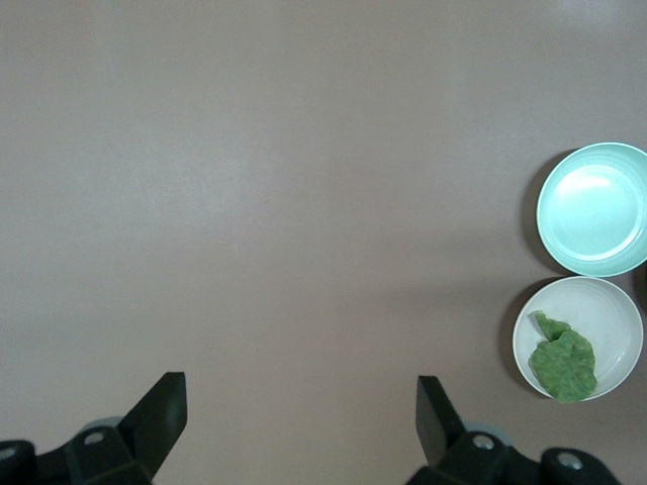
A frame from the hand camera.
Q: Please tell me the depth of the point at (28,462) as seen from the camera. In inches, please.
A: 4.1 inches
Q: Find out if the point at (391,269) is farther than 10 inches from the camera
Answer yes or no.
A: yes
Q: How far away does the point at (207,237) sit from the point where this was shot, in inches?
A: 23.8 inches
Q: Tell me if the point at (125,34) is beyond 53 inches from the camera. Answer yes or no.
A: no
